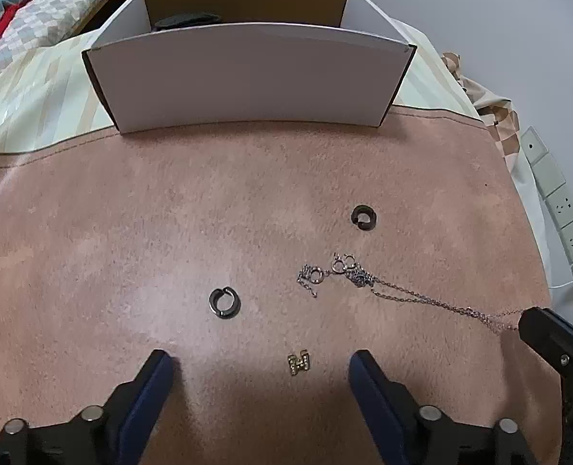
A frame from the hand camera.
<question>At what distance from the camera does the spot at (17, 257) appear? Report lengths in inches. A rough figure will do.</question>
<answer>5</answer>
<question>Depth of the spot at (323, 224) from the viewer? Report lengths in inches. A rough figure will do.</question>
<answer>6</answer>
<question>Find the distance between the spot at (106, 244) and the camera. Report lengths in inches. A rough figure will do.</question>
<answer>5</answer>
